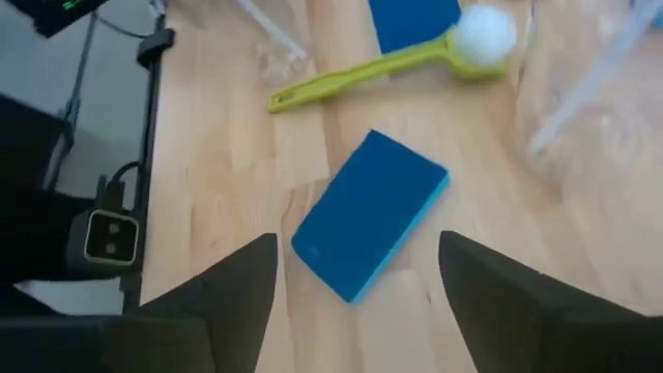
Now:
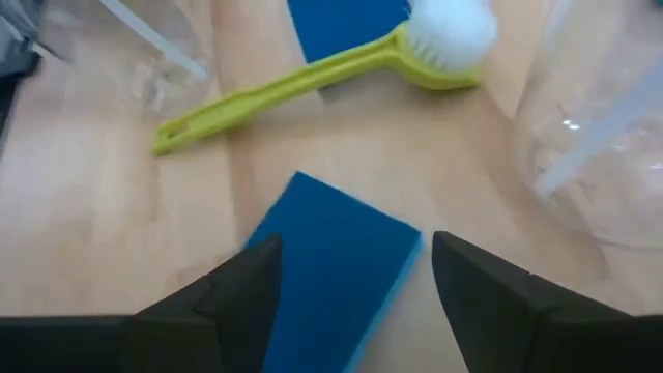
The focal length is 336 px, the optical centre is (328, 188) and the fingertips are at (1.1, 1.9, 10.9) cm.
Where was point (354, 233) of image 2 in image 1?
[406, 169]
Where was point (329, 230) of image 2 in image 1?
[391, 167]
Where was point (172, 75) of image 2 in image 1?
[280, 53]
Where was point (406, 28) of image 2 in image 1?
[453, 35]
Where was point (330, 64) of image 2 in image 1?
[399, 57]
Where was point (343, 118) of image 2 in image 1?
[404, 92]
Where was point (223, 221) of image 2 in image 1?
[320, 159]
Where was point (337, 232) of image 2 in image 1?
[395, 168]
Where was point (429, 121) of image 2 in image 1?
[465, 99]
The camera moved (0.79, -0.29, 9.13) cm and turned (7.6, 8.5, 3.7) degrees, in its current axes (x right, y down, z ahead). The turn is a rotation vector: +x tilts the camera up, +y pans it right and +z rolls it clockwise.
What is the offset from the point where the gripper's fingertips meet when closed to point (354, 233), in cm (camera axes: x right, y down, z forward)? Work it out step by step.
In image 1: (406, 169)
Lens distortion: small
With the camera's turn undone = (406, 169) rotated by (-7.6, -8.5, -3.7) degrees = (355, 210)
Shift in y = 210 - 233 = -23 px
Pixels from centre = 210 - 188 = 22 px
Depth = (focal length · move down - pixels from centre · move ahead) / shift = (336 · (-0.29) - 22 · 9.13) / (-23) = (-97.44 - 200.86) / (-23) = -298.3 / (-23) = 13.0 cm
Right of the camera = (x - centre x) · depth / focal length = (354 - 328) · 13.0 / 336 = 1.0 cm
Down from the camera = (y - centre y) · depth / focal length = (233 - 188) · 13.0 / 336 = 1.7 cm
From the fingertips = (right, down, depth) - fingertips = (1.0, 1.7, 13.0) - (1.1, 1.9, 10.9) = (-0.1, -0.2, 2.1) cm
Between the fingers? no
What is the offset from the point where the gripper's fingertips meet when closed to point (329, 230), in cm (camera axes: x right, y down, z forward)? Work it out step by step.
In image 1: (391, 167)
Lens distortion: small
With the camera's turn undone = (391, 167) rotated by (-7.6, -8.5, -3.7) degrees = (340, 209)
Shift in y = 209 - 230 = -21 px
Pixels from centre = 209 - 188 = 21 px
Depth = (focal length · move down - pixels from centre · move ahead) / shift = (336 · (-0.29) - 21 · 9.13) / (-21) = (-97.44 - 191.73) / (-21) = -289.17 / (-21) = 13.8 cm
Right of the camera = (x - centre x) · depth / focal length = (329 - 328) · 13.8 / 336 = 0.0 cm
Down from the camera = (y - centre y) · depth / focal length = (230 - 188) · 13.8 / 336 = 1.7 cm
From the fingertips = (right, down, depth) - fingertips = (0.0, 1.7, 13.8) - (1.1, 1.9, 10.9) = (-1.1, -0.2, 2.9) cm
Between the fingers? no
